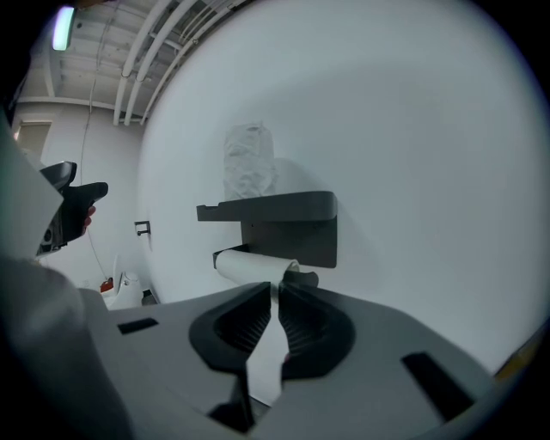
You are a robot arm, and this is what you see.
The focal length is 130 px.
What's the camera's distance to the spot at (310, 225)? Answer in inches. Reply in plain English.
=> Around 7.0 inches.
Depth to the spot at (379, 171), please. Answer in inches. Reply in plain English.
=> About 5.1 inches.
Where along the depth axis is the spot at (333, 102), counting from the camera? Answer in inches. Reply in plain English.
=> Estimated at 5.7 inches.
How far off is the spot at (388, 235) from whoever took this picture? Answer in inches. Reply in plain English.
=> The depth is 5.1 inches.
How far is the spot at (390, 180) from where the picture was taken? Answer in inches. Reply in plain English.
=> Its depth is about 4.9 inches.
What distance is the spot at (357, 254) from the camera at? Answer in inches. Reply in plain English.
=> Close to 5.9 inches.
How far off is the spot at (310, 225) from the spot at (339, 210)? Answer in inches. Reply in plain English.
=> Best guess: 1.7 inches.
